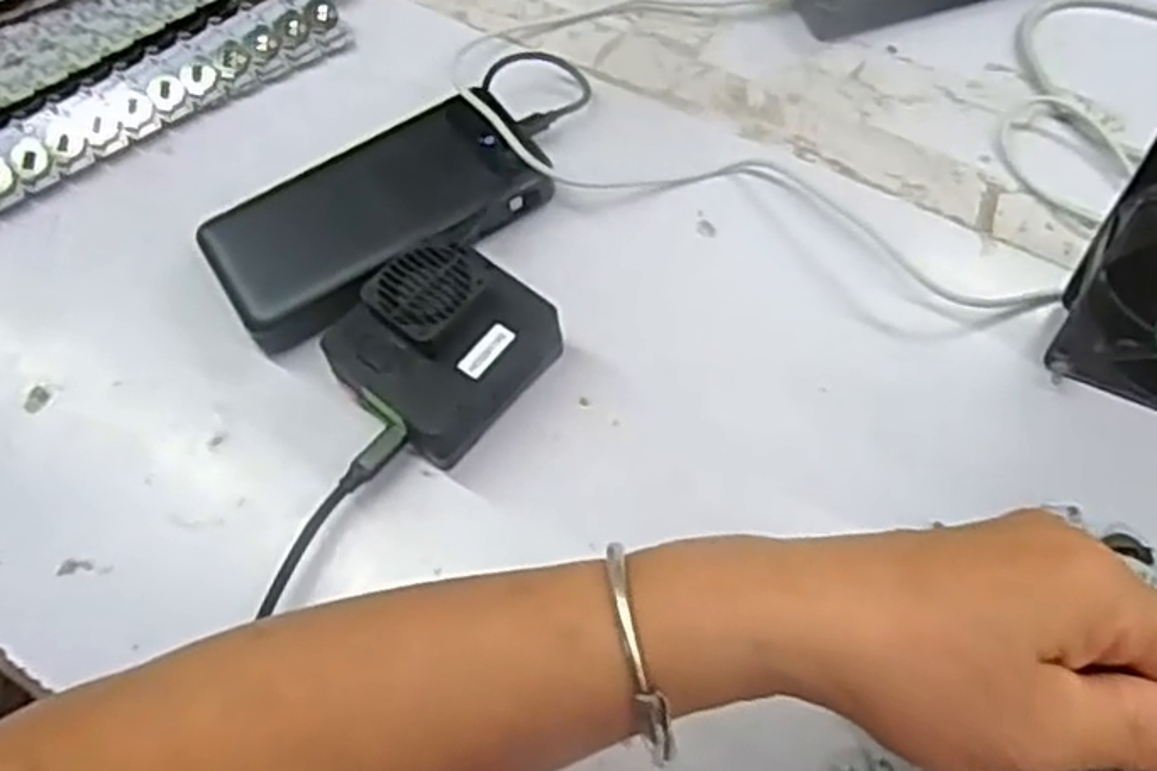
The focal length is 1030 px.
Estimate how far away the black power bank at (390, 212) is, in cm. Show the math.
Edges: (227, 297), (503, 138)
Physical size ≈ 15.2 cm
Apparent size = √((503 - 227)² + (297 - 138)²) = 319 px
Depth = focal length × physical size / apparent size = 1030 × 15.2 / 319 = 49.1 cm
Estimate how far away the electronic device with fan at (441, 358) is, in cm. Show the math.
Edges: (506, 270), (375, 410)
Physical size ≈ 8.1 cm
Apparent size = √((506 - 375)² + (410 - 270)²) = 192 px
Depth = focal length × physical size / apparent size = 1030 × 8.1 / 192 = 43.5 cm
